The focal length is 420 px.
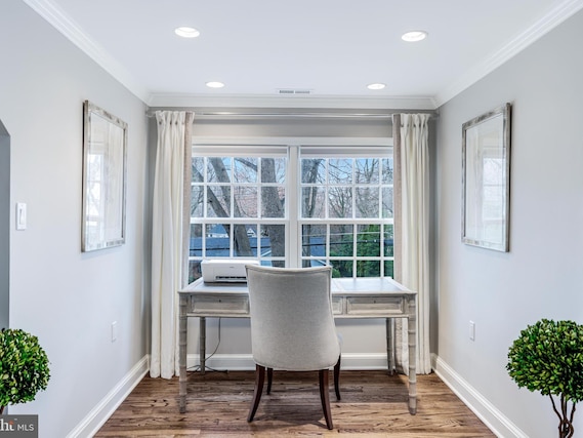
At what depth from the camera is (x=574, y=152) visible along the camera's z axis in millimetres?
1948

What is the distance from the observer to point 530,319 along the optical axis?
2.28 meters

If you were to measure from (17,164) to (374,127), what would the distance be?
2748 mm

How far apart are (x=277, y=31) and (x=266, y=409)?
8.00ft

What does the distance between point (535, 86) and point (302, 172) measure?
1988 mm

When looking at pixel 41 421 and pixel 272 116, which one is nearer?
pixel 41 421

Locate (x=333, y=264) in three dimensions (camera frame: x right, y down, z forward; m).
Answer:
(0.38, 0.41, 3.80)

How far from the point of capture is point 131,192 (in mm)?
3247

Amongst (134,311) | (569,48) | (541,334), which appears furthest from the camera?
(134,311)

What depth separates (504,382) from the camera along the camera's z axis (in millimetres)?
2524

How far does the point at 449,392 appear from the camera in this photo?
318cm

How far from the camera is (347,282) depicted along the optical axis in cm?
328

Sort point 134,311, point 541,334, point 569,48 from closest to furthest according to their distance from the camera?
point 541,334, point 569,48, point 134,311

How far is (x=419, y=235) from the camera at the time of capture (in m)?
3.54

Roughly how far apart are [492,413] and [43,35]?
3321mm

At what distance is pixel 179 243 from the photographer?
3.53 metres

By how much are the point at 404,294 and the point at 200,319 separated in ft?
5.67

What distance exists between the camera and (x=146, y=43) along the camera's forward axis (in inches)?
99.7

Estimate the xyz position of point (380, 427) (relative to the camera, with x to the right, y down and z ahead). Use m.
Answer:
(0.57, 1.32, 2.65)

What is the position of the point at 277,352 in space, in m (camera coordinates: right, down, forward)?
(-0.09, 0.83, 2.60)

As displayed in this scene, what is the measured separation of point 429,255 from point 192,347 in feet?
7.31

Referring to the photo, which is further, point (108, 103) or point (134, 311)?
point (134, 311)

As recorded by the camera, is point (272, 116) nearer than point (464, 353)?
No
